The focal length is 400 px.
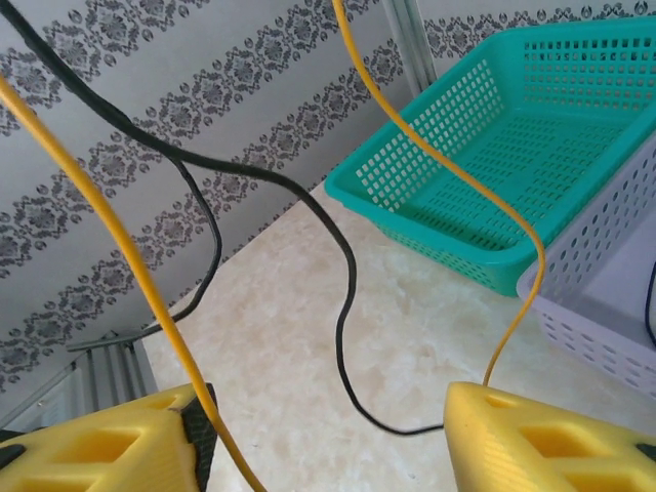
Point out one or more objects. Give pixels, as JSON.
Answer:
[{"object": "black cable", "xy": [352, 277]}]

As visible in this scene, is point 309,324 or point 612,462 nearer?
point 612,462

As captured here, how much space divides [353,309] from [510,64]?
40.0 centimetres

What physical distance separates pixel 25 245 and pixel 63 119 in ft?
0.60

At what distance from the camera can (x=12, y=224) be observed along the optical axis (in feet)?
1.75

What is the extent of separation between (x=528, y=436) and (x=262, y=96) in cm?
65.6

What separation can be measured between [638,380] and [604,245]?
0.417 feet

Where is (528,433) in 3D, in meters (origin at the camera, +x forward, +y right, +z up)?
(0.070, 0.035, -0.032)

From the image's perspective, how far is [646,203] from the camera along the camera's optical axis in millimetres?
370

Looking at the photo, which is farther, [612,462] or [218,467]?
[218,467]

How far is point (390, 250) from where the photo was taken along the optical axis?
50.4 centimetres

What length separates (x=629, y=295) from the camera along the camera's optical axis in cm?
33.9

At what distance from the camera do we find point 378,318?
0.44 metres

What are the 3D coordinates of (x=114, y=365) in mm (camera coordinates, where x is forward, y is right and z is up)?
(593, -317, -171)

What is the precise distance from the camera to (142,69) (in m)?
0.55

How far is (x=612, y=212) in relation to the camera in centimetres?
33.9

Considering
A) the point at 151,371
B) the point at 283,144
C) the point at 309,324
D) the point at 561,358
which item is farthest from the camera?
the point at 283,144

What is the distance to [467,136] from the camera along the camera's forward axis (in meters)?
0.56
